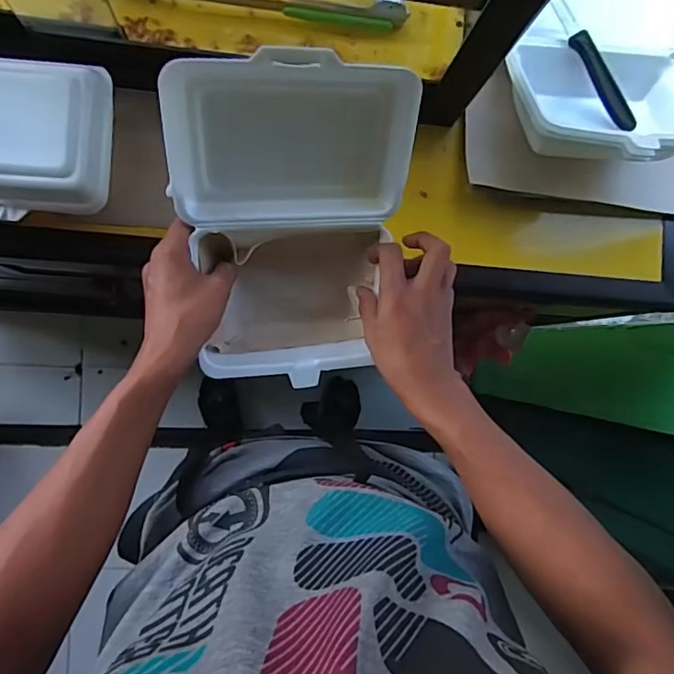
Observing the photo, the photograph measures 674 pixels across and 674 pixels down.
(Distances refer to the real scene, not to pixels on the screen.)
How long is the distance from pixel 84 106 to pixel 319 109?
0.193 metres

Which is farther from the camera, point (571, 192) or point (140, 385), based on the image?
point (571, 192)

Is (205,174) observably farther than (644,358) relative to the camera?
No

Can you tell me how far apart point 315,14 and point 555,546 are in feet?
1.602

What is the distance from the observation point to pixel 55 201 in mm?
442

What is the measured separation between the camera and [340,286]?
515 mm

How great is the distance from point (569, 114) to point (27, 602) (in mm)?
601

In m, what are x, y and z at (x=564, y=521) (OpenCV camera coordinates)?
(0.160, 0.130, 0.375)

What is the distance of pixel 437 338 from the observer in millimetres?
444

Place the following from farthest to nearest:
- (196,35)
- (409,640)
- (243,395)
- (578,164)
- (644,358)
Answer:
(243,395) → (644,358) → (578,164) → (196,35) → (409,640)

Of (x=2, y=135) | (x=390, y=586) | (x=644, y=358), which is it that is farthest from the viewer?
(x=644, y=358)

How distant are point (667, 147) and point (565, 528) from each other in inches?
13.19

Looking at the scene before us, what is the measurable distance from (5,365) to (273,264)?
3.691 feet

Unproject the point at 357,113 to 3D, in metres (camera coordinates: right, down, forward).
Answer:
(0.017, -0.185, 0.439)

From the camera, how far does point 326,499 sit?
0.352 m

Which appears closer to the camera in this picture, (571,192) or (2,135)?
(2,135)

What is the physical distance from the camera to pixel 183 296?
0.414 metres

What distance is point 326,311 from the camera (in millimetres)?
522

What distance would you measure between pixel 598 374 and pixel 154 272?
0.747 metres

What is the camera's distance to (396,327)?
0.441 meters

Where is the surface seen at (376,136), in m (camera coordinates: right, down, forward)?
(0.033, -0.169, 0.448)

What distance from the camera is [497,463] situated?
405 mm

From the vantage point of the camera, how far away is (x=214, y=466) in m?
0.459
